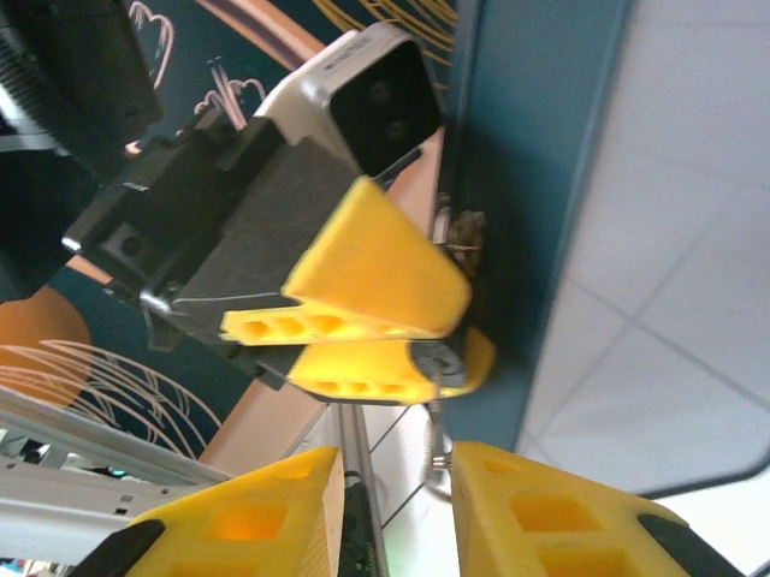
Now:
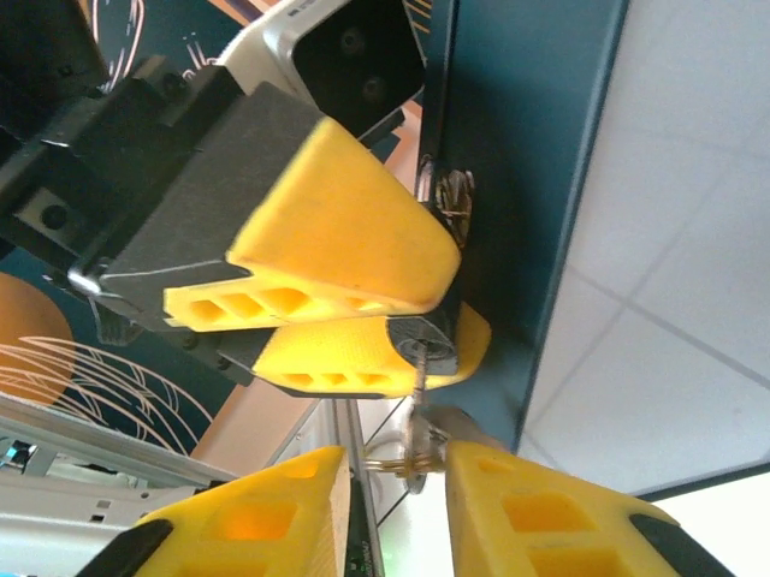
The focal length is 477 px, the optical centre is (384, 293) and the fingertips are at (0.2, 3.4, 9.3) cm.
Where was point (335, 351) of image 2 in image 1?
[360, 364]
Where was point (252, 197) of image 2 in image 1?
[301, 240]
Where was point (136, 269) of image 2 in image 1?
[204, 296]
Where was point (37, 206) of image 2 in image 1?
[118, 238]
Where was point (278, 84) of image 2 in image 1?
[317, 135]
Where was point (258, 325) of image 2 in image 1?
[299, 341]
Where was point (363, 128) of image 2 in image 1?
[387, 163]
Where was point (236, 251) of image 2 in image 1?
[290, 286]
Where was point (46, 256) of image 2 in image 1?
[122, 278]
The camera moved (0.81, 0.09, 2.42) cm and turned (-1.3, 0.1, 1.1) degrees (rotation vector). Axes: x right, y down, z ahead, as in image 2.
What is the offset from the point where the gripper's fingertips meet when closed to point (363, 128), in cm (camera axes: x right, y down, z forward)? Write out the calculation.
Match in image 1: (387, 163)
Lens distortion: small
Without the rotation = (387, 163) rotated by (1.3, -0.1, -1.1) degrees = (384, 151)
Parallax in y = 151 - 128 = 23 px
Pixels from centre = 151 - 293 = -142 px
Depth = (focal length * move down - pixels from centre * move ahead) / parallax = (477 * 0.09 - (-142) * 2.42) / 23 = (42.93 - (-343.64)) / 23 = 386.57 / 23 = 16.8 cm
Right of the camera = (x - centre x) * depth / focal length = (363 - 384) * 16.8 / 477 = -0.7 cm
Down from the camera = (y - centre y) * depth / focal length = (128 - 293) * 16.8 / 477 = -5.8 cm
From the fingertips = (right, down, depth) - fingertips = (-0.7, -5.8, 16.8) - (0.2, 3.4, 9.3) = (-0.9, -9.2, 7.5) cm
Between the fingers? no
